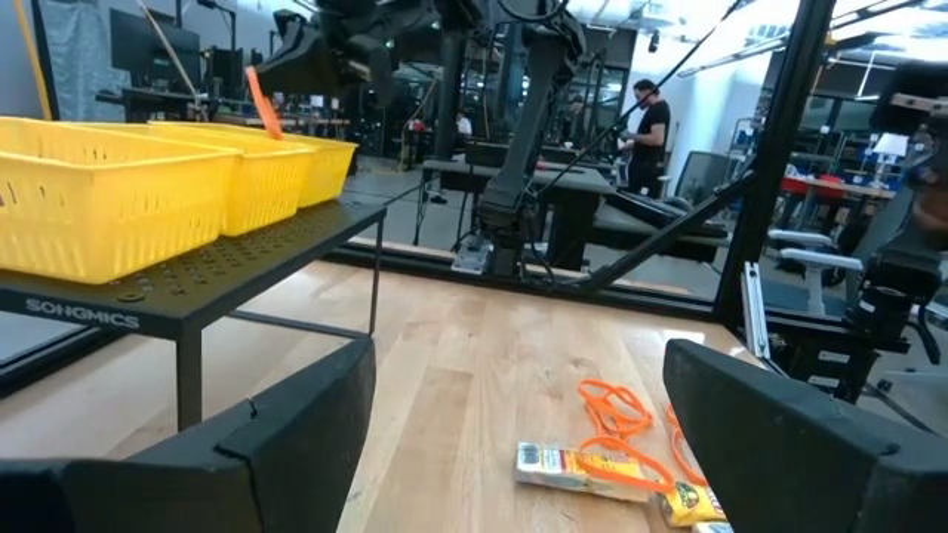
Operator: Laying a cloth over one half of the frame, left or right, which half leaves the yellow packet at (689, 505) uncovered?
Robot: left
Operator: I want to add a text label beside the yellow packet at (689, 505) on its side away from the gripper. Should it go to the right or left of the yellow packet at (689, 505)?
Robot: right
